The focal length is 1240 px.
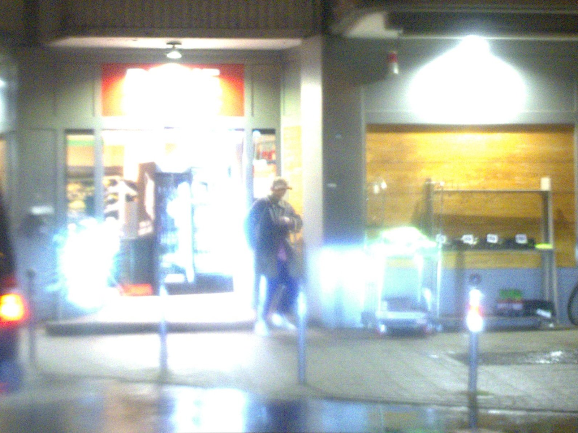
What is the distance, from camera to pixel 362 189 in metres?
14.8

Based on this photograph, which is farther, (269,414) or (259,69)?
(259,69)

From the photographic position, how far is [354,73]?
48.1 ft

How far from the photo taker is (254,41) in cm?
1516

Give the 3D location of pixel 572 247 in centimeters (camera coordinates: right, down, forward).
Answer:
(342, 37, 1502)

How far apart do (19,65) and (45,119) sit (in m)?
0.82

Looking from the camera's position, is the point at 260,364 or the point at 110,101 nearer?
the point at 260,364

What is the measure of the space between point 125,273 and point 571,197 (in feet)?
18.3

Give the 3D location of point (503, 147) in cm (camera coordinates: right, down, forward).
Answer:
(258, -83, 1492)

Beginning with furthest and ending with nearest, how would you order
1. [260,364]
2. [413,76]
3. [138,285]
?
[138,285]
[413,76]
[260,364]

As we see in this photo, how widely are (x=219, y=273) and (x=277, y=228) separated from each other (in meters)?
4.70

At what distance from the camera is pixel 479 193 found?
14887mm

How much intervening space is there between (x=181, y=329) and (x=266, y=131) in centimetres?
290

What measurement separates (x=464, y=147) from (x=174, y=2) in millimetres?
3872

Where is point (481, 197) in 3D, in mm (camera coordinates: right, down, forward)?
(2318, -229, 14932)

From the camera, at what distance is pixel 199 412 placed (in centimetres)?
1843

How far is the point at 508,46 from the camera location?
1495 centimetres

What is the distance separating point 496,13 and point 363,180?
2.71m

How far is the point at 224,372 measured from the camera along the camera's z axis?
11.5m

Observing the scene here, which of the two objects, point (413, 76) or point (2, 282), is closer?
point (2, 282)

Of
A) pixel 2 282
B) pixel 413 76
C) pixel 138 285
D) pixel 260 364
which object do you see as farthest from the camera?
pixel 138 285

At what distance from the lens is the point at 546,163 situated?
1498 cm

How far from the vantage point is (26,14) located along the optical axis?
1541 cm
